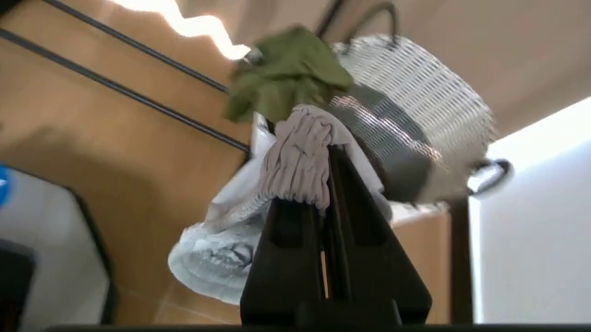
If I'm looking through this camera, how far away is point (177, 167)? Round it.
Somewhere near 76cm.

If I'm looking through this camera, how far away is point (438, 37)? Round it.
Somewhere near 87cm.

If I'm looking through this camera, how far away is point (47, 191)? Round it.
Somewhere near 45cm.

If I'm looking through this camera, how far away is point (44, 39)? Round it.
Somewhere near 74cm.

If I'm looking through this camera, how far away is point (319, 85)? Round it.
Somewhere near 43cm.

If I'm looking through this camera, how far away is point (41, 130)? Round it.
Somewhere near 67cm.

